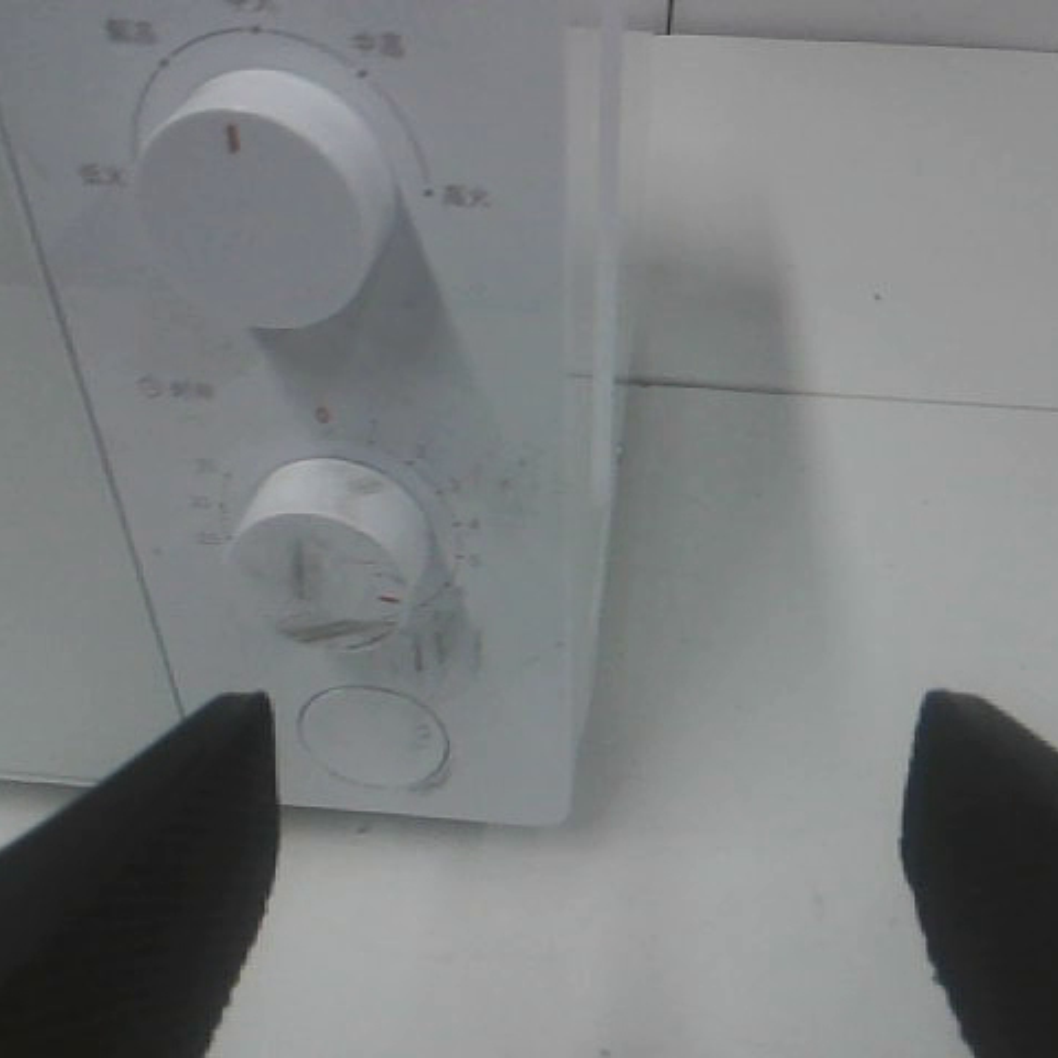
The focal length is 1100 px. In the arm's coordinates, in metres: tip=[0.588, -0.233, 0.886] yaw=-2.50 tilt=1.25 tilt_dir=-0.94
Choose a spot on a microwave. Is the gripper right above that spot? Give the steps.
Microwave: pixel (316, 353)
Where the gripper would land: below the picture
Error right in the picture ≈ -0.049 m
Error up in the picture ≈ 0.098 m
Picture right, in the arm's axes = (cos(yaw), sin(yaw)) = (cos(-2.50), sin(-2.50)) = (-0.801, -0.598)
Picture up, in the arm's axes = (-sin(yaw), cos(yaw)) = (0.598, -0.801)
Move = error right · picture right + error up · picture up = -0.049 · (-0.801, -0.598) + 0.098 · (0.598, -0.801) = (0.098, -0.049) m
Target = tip + move = (0.588, -0.233) + (0.098, -0.049) = (0.686, -0.282) m
Distance to move = √(0.098² + (-0.049)²) = 0.110 m
Lined up (within 0.02 m)? 0.110 ≥ 0.02, so no
